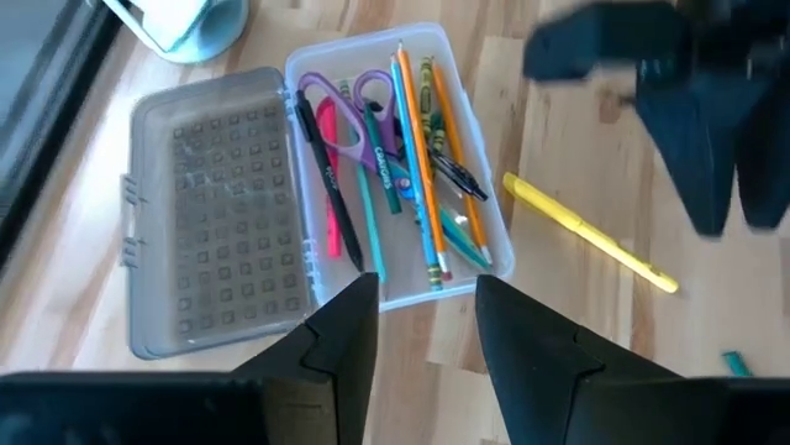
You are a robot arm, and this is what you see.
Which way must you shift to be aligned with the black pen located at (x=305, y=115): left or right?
Going by the photo, left.
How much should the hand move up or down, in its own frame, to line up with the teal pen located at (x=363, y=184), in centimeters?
The TCP, moving up or down in the tool frame to center on the teal pen located at (x=363, y=184), needs to go 2.1 centimeters down.
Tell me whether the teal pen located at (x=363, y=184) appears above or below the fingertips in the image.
The teal pen located at (x=363, y=184) appears above the fingertips in the image.
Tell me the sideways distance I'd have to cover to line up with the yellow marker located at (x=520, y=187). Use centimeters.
Probably 7.9 centimeters to the right.
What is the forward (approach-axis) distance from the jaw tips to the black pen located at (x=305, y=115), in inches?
The black pen located at (x=305, y=115) is 9.4 inches ahead.
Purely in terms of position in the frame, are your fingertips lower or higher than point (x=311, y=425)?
The fingertips are higher in the frame.
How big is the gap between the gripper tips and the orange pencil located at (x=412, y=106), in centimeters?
22.1 centimeters.
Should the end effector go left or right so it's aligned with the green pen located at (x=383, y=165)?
Hmm, left.
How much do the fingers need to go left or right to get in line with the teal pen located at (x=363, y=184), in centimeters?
3.8 centimeters to the left to line up with the teal pen located at (x=363, y=184).
